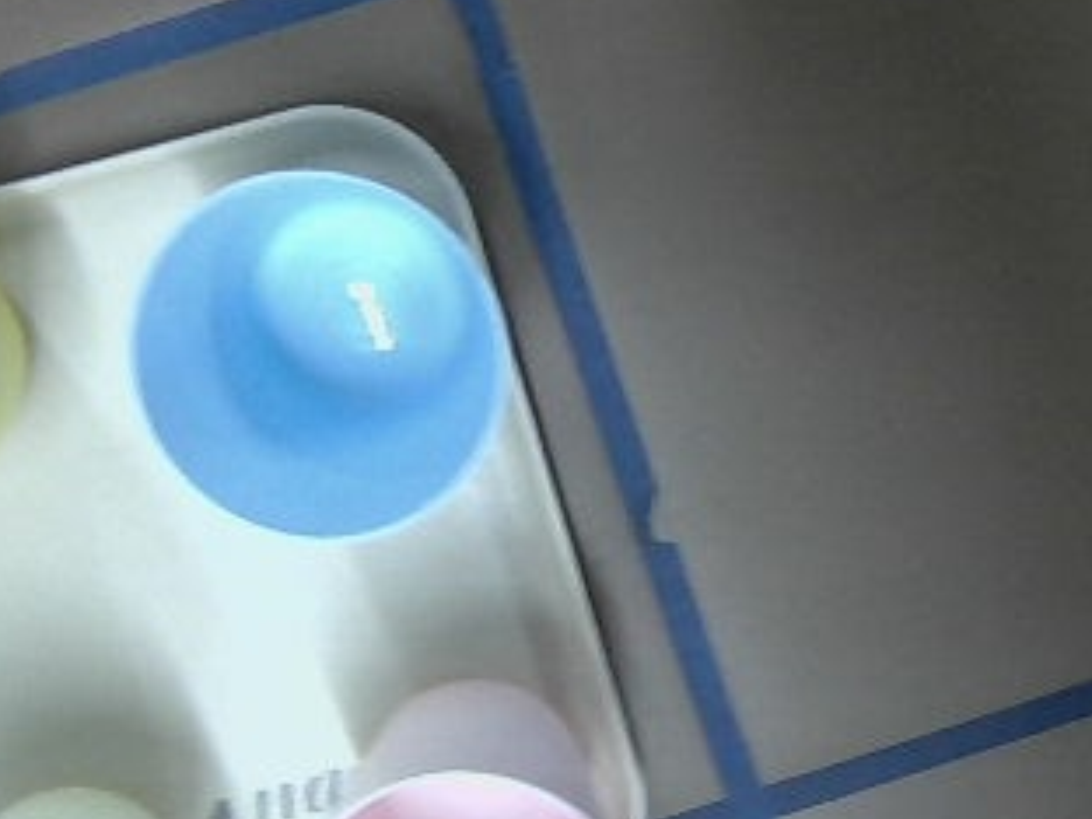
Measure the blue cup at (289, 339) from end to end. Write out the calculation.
Actual size ≈ 8.1 cm
Edges: (152, 271), (487, 438)
Size in the image = √((487 - 152)² + (438 - 271)²) = 374 px
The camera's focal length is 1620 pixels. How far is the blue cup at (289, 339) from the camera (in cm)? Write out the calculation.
Distance = focal length × actual size / size in the image = 1620 × 8.1 / 374 = 35.1 cm
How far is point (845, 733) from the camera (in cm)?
41.8
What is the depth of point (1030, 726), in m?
0.422
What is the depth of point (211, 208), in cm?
35.1
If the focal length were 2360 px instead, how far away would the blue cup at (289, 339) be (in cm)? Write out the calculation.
Distance = focal length × actual size / size in the image = 2360 × 8.1 / 374 = 51.1 cm
